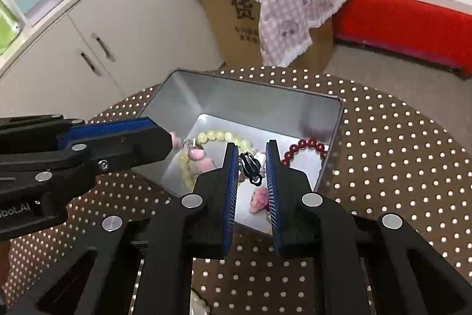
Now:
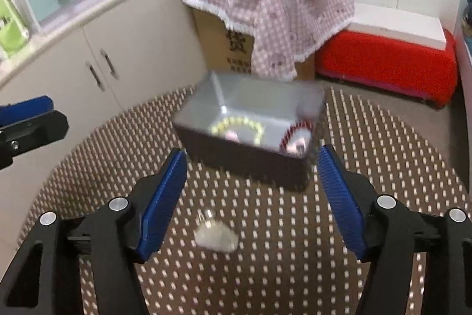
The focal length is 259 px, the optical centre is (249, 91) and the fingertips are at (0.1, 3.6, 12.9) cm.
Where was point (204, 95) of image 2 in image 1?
[174, 100]
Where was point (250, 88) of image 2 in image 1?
[234, 92]
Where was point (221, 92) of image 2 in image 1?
[193, 99]
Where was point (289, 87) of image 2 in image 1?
[289, 98]
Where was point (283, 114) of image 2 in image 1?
[282, 128]
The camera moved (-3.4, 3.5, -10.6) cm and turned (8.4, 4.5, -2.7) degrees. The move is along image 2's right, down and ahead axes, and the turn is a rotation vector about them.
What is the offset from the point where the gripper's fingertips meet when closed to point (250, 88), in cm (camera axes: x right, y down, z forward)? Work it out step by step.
In image 1: (234, 92)
Lens distortion: small
With the camera's turn undone = (234, 92) rotated by (-8.4, -4.5, 2.7) degrees = (212, 129)
Parallax in y = 129 - 88 = 41 px
Pixels from centre = 129 - 91 = 38 px
Depth = (focal length * move down - pixels from centre * move ahead) / parallax = (259 * 3.5 - 38 * (-10.6)) / 41 = (906.5 - (-402.8)) / 41 = 1309.3 / 41 = 31.9 cm
Right of the camera = (x - centre x) * depth / focal length = (250 - 249) * 31.9 / 259 = 0.1 cm
Down from the camera = (y - centre y) * depth / focal length = (88 - 91) * 31.9 / 259 = -0.4 cm
Offset = (right, down, depth) - fingertips = (0.1, -0.4, 31.9) - (0.1, 3.6, 12.9) = (0.0, -4.0, 19.0) cm
Between the fingers? no
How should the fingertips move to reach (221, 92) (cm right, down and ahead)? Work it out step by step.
In image 1: (193, 99)
Lens distortion: small
With the camera's turn undone = (193, 99) rotated by (-8.4, -4.5, 2.7) degrees = (169, 135)
Parallax in x = 169 - 221 = -52 px
Pixels from centre = 169 - 249 = -80 px
Depth = (focal length * move right - pixels from centre * move ahead) / parallax = (259 * (-3.4) - (-80) * (-10.6)) / (-52) = (-880.6 - 848) / (-52) = -1728.6 / (-52) = 33.2 cm
Right of the camera = (x - centre x) * depth / focal length = (221 - 249) * 33.2 / 259 = -3.6 cm
Down from the camera = (y - centre y) * depth / focal length = (92 - 91) * 33.2 / 259 = 0.1 cm
Offset = (right, down, depth) - fingertips = (-3.6, 0.1, 33.2) - (0.1, 3.6, 12.9) = (-3.7, -3.5, 20.3) cm
Between the fingers? no
